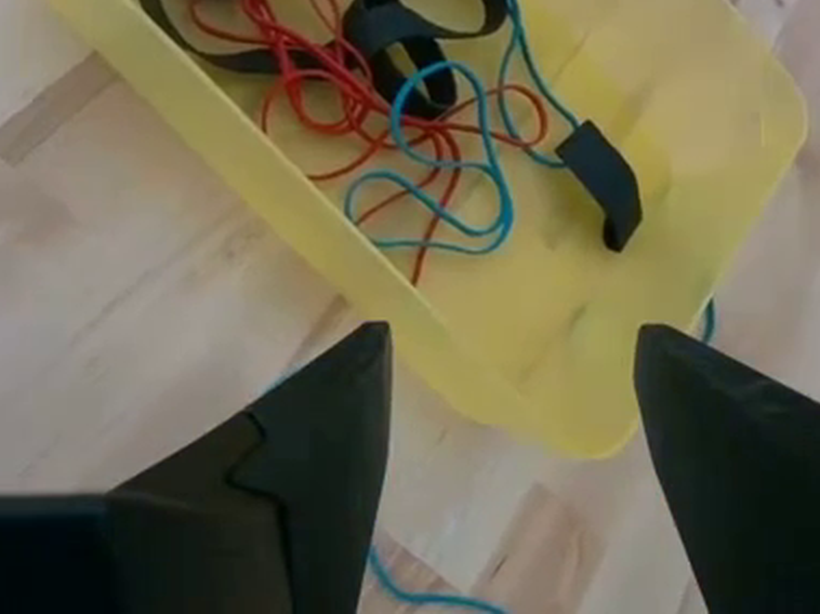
Q: What forward advance puts the fingertips level with the yellow bin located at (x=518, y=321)?
A: about 153mm
